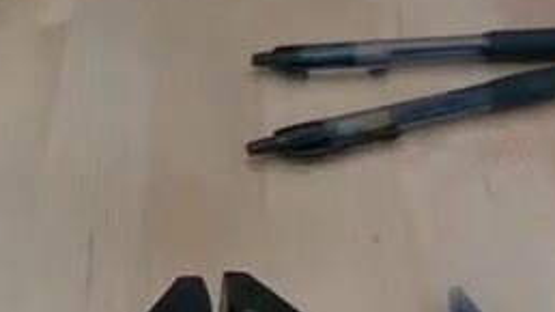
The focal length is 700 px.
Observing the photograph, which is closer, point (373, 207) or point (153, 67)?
point (373, 207)

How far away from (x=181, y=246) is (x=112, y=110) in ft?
0.262

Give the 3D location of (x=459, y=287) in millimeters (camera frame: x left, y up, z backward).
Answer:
(-55, -41, -229)

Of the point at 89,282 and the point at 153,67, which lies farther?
the point at 153,67

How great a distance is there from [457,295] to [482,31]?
0.121 metres

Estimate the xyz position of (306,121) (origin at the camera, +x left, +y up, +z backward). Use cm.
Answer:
(-1.0, 1.3, -27.9)

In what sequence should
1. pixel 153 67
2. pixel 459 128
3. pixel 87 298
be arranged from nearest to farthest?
1. pixel 87 298
2. pixel 459 128
3. pixel 153 67

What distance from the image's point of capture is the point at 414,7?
0.312 metres

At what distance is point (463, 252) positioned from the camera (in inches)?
9.30

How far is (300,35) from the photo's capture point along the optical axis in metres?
0.312

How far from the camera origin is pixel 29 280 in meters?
0.247

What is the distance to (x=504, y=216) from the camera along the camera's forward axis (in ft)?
0.797

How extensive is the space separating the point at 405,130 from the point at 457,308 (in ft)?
0.242

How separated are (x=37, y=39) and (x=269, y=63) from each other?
0.123 m

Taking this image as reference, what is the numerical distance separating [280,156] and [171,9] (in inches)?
4.31

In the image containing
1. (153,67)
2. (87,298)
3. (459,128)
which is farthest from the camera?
(153,67)

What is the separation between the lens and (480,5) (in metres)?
0.308

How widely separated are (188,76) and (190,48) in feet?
0.058

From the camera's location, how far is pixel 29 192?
0.898ft

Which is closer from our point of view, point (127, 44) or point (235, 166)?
point (235, 166)

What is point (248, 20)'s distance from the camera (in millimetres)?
323

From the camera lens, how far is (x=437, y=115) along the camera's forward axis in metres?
0.268

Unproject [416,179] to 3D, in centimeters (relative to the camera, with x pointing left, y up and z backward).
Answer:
(-4.7, -0.9, -25.6)
